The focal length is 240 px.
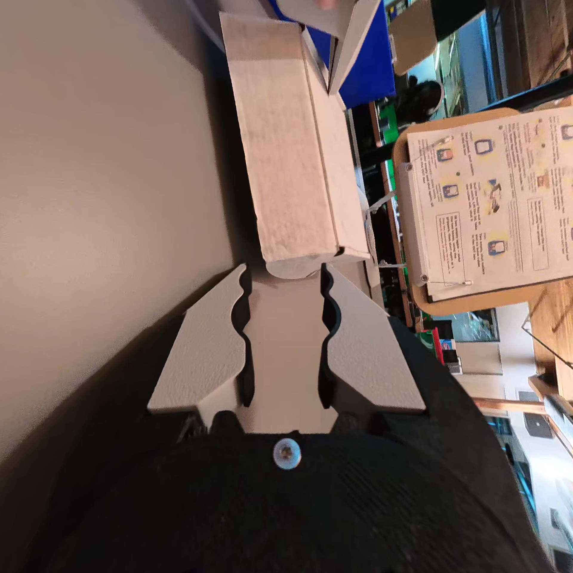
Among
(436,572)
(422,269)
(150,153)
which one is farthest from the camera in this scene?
(422,269)

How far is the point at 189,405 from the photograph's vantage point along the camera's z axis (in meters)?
0.062

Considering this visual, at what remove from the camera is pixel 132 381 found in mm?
68

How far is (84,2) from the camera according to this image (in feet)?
0.302

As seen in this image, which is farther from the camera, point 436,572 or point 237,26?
point 237,26

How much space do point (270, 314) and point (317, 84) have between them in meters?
0.167

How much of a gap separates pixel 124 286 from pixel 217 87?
0.478ft

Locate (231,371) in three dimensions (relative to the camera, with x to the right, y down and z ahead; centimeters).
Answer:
(-1.6, 2.5, 7.1)

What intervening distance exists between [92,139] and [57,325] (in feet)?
0.221

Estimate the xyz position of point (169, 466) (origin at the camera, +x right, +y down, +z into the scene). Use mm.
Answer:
(-23, 36, 47)

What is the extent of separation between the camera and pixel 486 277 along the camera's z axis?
0.431 m

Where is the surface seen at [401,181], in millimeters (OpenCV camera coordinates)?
(200, -182, 419)

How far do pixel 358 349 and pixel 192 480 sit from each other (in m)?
0.055

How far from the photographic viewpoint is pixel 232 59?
141 millimetres

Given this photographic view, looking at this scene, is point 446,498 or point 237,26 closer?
point 446,498

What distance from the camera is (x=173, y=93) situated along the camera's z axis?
12.4 cm

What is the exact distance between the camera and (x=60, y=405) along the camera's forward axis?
0.071 m

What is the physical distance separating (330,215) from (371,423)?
118 mm

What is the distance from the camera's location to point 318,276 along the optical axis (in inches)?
10.56

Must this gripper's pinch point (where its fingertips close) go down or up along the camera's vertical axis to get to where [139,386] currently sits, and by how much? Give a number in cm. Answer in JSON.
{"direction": "down", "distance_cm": 4.2}

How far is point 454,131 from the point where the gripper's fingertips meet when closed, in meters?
0.468

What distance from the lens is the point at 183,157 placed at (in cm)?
12.4

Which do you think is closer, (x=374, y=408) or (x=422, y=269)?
(x=374, y=408)

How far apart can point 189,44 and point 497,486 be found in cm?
22.4

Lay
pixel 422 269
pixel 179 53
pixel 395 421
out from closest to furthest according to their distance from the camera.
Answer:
pixel 395 421, pixel 179 53, pixel 422 269

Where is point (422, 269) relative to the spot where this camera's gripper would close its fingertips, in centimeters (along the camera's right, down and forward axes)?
(23.3, -1.4, 26.0)

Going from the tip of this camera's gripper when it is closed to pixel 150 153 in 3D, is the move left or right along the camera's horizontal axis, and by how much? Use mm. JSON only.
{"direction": "left", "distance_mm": 61}
